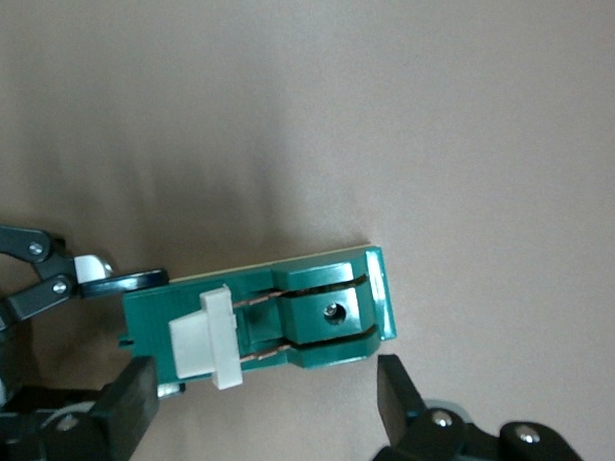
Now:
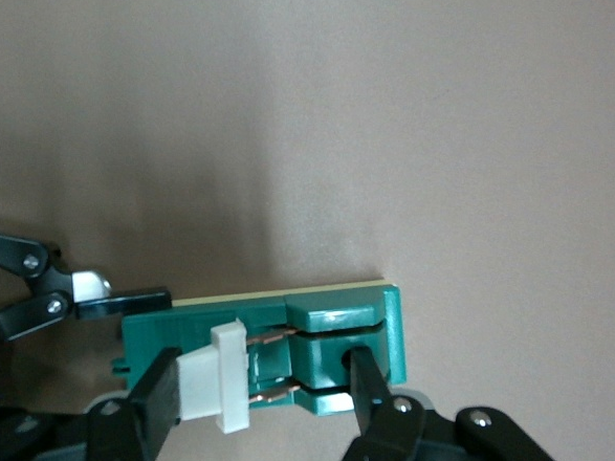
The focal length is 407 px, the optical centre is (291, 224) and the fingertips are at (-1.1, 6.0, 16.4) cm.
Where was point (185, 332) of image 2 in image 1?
[180, 302]
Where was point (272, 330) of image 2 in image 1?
[260, 294]
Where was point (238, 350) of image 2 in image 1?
[225, 311]
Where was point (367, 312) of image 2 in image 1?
[345, 267]
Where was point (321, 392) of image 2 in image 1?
[307, 346]
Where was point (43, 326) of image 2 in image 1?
[52, 305]
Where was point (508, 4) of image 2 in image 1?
out of view
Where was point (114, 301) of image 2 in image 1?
[114, 280]
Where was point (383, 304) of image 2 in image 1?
[365, 261]
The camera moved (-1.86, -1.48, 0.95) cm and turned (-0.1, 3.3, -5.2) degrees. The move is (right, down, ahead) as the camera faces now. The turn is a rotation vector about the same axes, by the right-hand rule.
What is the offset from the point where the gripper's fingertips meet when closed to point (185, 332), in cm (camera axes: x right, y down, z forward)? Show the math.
Same point in image 1: (180, 302)
Lens distortion: small
Corrected for the turn = (180, 302) rotated by (0.1, -3.3, 5.2) degrees = (148, 291)
Disparity in y = 291 − 332 = -41 px
Pixels from centre = 291 − 224 = 67 px
Depth = (focal length × move down − pixels from centre × move ahead) ÷ disparity = (407 × (-1.48) − 67 × 0.95) ÷ (-41) = (-602.36 − 63.65) ÷ (-41) = -666.01 ÷ (-41) = 16.2 cm
Right of the camera = (x − centre x) × depth ÷ focal length = (185 − 291) × 16.2 ÷ 407 = -4.2 cm
Down from the camera = (y − centre y) × depth ÷ focal length = (332 − 224) × 16.2 ÷ 407 = 4.3 cm
Offset = (right, down, depth) − fingertips = (-4.2, 4.3, 16.2) − (-1.1, 6.0, 16.4) = (-3.1, -1.7, -0.2) cm
Between the fingers? maybe
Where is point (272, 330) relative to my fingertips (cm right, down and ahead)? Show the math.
Same point in image 1: (260, 294)
Lens distortion: small
Corrected for the turn = (260, 294) rotated by (0.1, -3.3, 5.2) degrees = (230, 290)
Disparity in x = 230 − 272 = -42 px
Pixels from centre = 230 − 291 = -61 px
Depth = (focal length × move right − pixels from centre × move ahead) ÷ disparity = (407 × (-1.86) − (-61) × 0.95) ÷ (-42) = (-757.02 − (-57.95)) ÷ (-42) = -699.07 ÷ (-42) = 16.6 cm
Right of the camera = (x − centre x) × depth ÷ focal length = (272 − 291) × 16.6 ÷ 407 = -0.8 cm
Down from the camera = (y − centre y) × depth ÷ focal length = (330 − 224) × 16.6 ÷ 407 = 4.3 cm
Offset = (right, down, depth) − fingertips = (-0.8, 4.3, 16.6) − (-1.1, 6.0, 16.4) = (0.3, -1.7, 0.2) cm
Between the fingers? maybe
